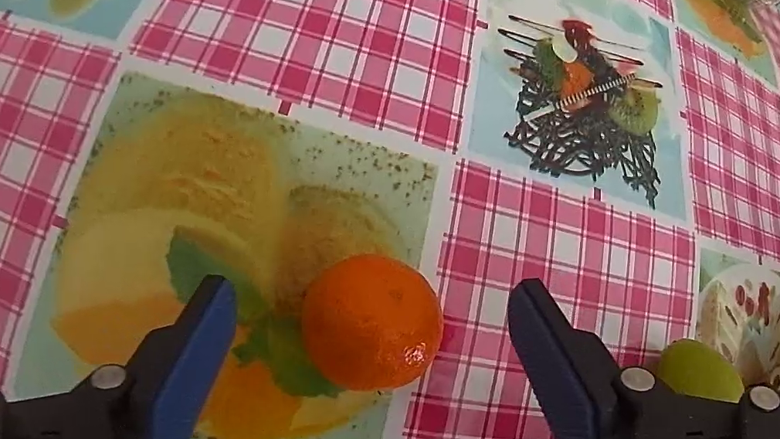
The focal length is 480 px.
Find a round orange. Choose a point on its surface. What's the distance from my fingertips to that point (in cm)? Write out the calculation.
Where the fingertips would meet: at (367, 279), depth ≈ 13.1 cm
Round orange: at (370, 321), depth ≈ 10.7 cm
Forward = object depth − fingertip depth = 10.7 − 13.1 = -2.4 cm
Right of the fingertips ≈ 0.1 cm
Down from the fingertips ≈ 0.4 cm
Total distance = √(forward² + right² + down²) = √((-2.4)² + 0.1² + 0.4²) = 2.4 cm
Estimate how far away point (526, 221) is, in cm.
15.9
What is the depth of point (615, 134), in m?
0.183
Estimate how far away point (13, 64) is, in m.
0.136
